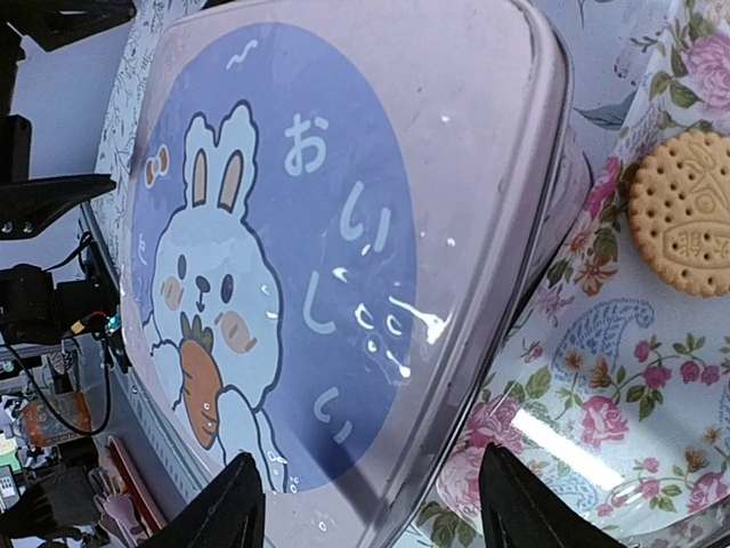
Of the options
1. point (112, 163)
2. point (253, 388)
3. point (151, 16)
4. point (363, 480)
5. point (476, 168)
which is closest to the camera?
point (476, 168)

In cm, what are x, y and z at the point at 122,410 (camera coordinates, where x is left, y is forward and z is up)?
(33.3, 43.6, -18.9)

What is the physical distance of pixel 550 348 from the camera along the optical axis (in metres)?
0.122

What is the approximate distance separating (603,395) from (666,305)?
37mm

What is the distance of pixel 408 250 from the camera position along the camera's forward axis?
0.079 m

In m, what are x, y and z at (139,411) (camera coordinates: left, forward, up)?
(0.268, 0.386, -0.165)

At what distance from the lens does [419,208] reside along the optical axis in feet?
0.250

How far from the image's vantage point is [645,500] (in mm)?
98

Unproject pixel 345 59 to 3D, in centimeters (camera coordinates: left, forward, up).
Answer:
(0.5, 8.4, 5.0)

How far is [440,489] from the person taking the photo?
0.152m

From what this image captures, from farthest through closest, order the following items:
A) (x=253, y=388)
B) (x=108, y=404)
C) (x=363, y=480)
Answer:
(x=108, y=404)
(x=253, y=388)
(x=363, y=480)

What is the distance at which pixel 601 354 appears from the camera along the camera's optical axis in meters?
0.110

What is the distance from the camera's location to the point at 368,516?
9.1cm

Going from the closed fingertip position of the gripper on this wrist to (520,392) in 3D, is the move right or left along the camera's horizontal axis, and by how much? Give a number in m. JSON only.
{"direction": "right", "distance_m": 0.054}

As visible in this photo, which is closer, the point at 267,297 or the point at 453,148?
the point at 453,148

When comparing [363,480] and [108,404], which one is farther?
[108,404]

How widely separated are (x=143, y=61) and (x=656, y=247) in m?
0.459

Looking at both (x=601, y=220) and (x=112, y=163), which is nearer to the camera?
(x=601, y=220)

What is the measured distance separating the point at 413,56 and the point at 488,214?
1.45 inches

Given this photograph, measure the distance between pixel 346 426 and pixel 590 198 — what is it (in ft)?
0.304

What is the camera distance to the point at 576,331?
0.115m

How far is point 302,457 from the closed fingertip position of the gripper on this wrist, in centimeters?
2.3

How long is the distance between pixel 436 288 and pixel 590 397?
0.271 feet

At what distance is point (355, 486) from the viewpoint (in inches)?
3.64

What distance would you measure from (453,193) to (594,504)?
0.128 meters

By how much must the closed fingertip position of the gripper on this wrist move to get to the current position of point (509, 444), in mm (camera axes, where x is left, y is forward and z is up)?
(-53, 38, -14)

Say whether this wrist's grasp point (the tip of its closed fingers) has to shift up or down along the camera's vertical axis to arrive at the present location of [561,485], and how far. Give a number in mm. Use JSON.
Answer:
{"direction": "down", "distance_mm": 28}
